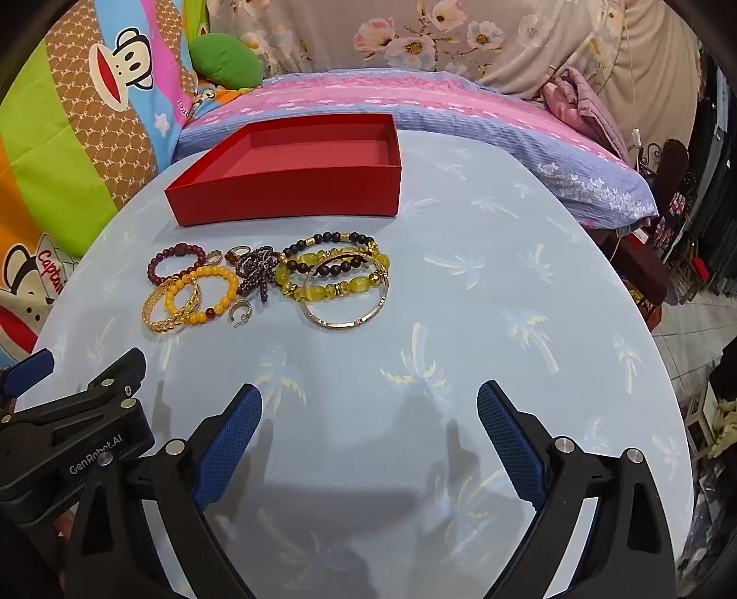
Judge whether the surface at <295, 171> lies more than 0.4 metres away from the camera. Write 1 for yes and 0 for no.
0

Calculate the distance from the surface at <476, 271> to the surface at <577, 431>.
0.142 metres

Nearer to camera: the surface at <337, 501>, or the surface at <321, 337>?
The surface at <337, 501>

